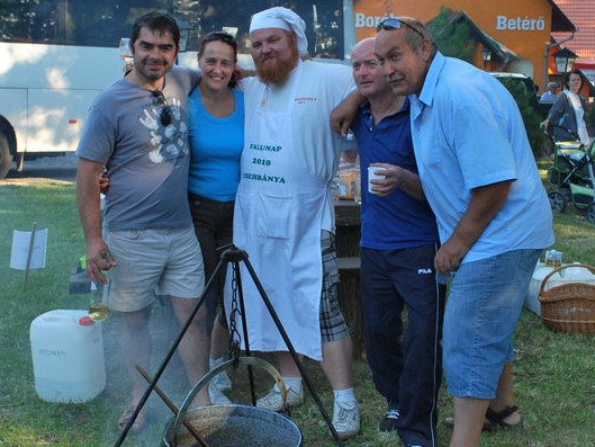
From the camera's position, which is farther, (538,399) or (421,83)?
(538,399)

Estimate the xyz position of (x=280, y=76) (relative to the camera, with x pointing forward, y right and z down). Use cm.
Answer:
(345, -8, -66)

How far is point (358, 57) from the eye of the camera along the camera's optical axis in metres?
3.18

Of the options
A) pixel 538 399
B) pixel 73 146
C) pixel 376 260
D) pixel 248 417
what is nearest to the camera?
pixel 248 417

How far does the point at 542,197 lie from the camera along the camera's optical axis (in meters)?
2.95

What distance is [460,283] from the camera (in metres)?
2.92

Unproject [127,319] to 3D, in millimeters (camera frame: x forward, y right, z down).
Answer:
(3486, -754, 421)

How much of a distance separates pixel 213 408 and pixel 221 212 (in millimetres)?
1215

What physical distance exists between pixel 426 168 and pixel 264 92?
953 millimetres

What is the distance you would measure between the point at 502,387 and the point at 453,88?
61.0 inches

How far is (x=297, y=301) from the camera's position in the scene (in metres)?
3.57

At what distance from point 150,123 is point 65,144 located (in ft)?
29.7

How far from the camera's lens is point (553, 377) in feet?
14.1

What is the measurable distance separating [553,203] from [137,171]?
7700 millimetres

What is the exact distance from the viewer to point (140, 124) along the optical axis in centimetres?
327

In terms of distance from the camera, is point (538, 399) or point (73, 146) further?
point (73, 146)

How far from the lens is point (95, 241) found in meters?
3.25

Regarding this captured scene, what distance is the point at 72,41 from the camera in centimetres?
1185

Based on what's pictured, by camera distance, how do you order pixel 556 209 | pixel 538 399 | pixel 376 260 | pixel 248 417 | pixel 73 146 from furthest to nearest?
1. pixel 73 146
2. pixel 556 209
3. pixel 538 399
4. pixel 376 260
5. pixel 248 417

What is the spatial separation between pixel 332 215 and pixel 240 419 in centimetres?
121

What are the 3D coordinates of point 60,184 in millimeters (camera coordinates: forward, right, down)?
(11323, -3454, -579)

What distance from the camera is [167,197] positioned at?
11.0 feet

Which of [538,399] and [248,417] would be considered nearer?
[248,417]
